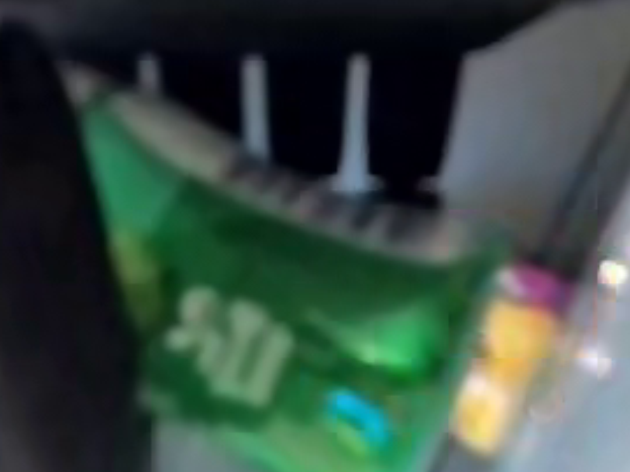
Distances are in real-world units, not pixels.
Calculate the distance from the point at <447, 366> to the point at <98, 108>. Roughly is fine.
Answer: approx 4 cm
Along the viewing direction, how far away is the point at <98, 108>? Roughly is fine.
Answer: Approximately 7 cm.
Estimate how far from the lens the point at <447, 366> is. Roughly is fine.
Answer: It's 7 cm away.
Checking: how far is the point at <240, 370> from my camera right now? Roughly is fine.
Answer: The depth is 7 cm.
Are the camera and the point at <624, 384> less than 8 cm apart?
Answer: no
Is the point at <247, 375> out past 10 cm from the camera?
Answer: no
